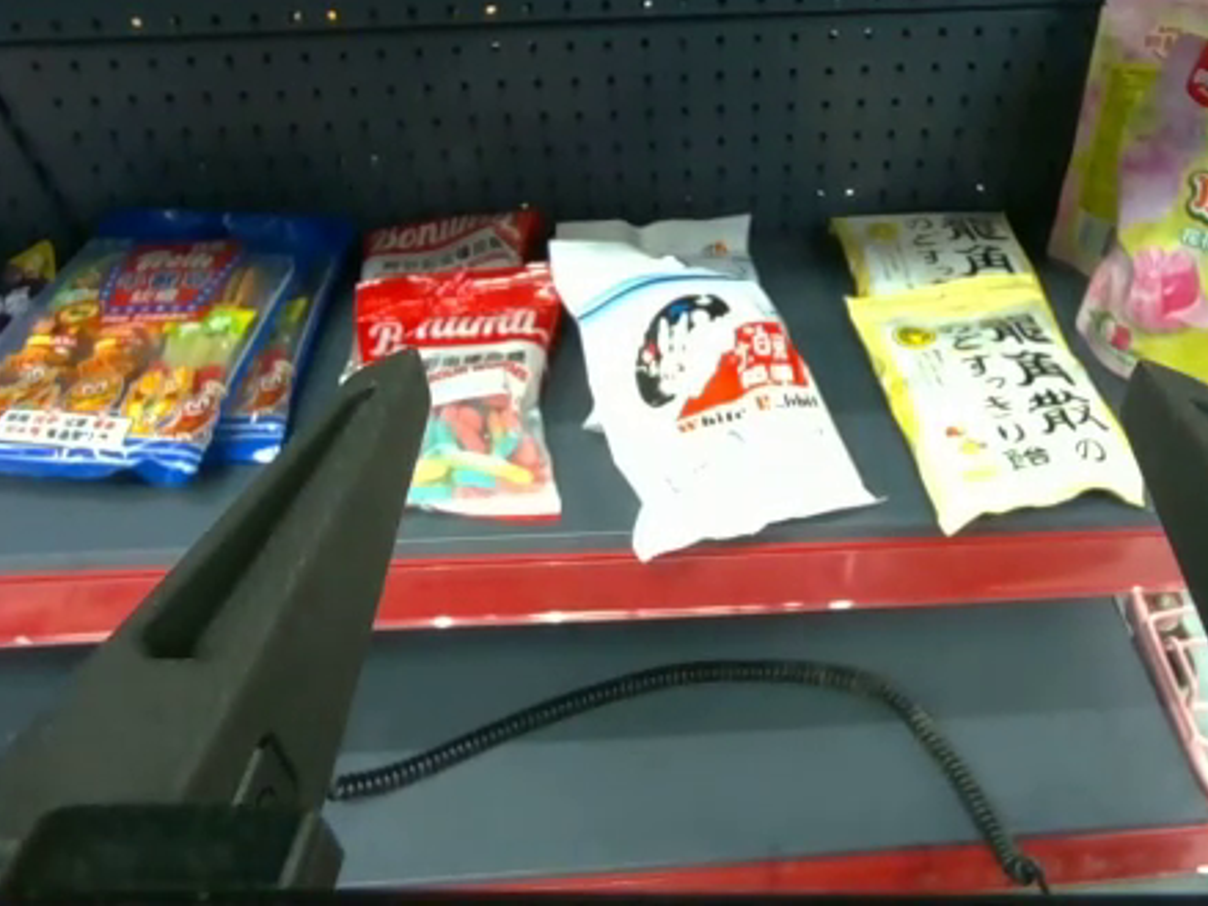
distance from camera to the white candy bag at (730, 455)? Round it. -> Maybe 18 inches.
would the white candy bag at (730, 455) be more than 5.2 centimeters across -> yes
